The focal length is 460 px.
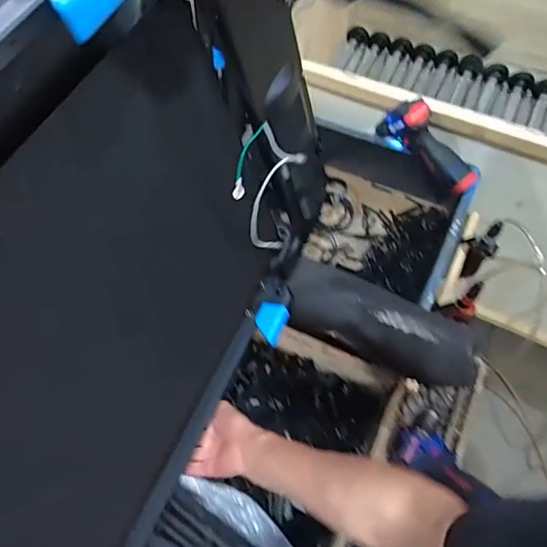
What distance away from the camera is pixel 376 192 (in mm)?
1094

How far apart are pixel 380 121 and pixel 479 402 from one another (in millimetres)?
990

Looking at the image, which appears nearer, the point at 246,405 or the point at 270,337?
the point at 270,337

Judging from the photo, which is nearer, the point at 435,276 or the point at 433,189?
the point at 435,276

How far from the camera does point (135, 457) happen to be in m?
0.544

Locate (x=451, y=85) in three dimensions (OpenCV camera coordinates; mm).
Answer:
(514, -546, 1322)

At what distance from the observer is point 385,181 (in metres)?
1.119

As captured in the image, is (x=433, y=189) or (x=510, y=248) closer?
(x=433, y=189)

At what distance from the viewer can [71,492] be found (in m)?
0.501

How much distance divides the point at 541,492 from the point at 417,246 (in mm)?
939

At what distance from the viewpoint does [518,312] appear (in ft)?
4.491

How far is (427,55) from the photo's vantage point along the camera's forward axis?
1313mm

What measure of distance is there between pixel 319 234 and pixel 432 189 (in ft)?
0.886

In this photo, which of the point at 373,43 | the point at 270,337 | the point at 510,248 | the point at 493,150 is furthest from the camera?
the point at 373,43

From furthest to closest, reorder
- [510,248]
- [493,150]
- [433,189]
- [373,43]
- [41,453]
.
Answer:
[373,43] > [510,248] > [433,189] > [493,150] > [41,453]

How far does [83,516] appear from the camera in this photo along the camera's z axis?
505mm

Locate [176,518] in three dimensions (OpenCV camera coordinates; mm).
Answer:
(-161, 403, 791)

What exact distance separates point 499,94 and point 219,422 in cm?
121.1

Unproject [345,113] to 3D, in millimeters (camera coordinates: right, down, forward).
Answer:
(151, -340, 965)

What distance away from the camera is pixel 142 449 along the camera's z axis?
21.60 inches

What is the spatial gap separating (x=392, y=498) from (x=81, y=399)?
339 millimetres

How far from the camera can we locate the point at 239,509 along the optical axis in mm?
827

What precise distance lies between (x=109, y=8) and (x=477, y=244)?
33.82 inches
